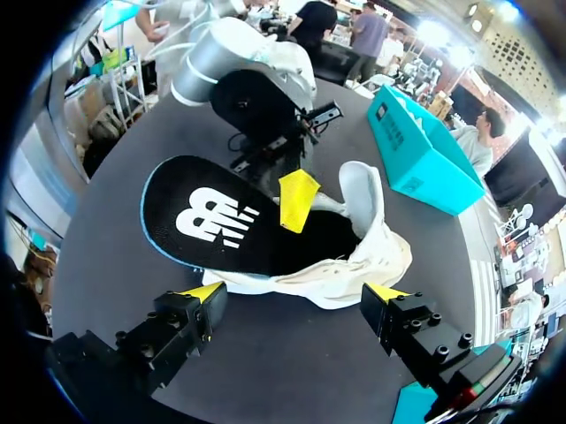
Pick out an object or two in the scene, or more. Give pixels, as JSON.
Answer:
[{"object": "insole", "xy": [202, 216]}, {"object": "shoe", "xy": [370, 238]}]

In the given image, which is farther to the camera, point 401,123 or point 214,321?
point 401,123

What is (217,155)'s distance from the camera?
0.30 meters

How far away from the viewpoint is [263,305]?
0.680 feet

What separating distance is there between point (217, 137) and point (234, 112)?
0.21 meters

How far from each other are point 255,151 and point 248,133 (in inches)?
0.79

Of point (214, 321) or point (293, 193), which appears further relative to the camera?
point (293, 193)

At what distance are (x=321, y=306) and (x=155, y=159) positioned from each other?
0.37 metres

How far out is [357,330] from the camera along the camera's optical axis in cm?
21.6

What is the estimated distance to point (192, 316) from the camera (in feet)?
0.20

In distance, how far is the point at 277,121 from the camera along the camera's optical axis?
0.16 metres

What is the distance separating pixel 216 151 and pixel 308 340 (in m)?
0.34

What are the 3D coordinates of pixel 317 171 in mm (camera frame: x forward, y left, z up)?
(338, -42, 85)

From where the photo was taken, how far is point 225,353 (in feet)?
0.54

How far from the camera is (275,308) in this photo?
209mm

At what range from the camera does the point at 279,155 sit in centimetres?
17.3

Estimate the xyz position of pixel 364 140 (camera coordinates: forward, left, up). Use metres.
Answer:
(0.451, -0.189, 0.210)
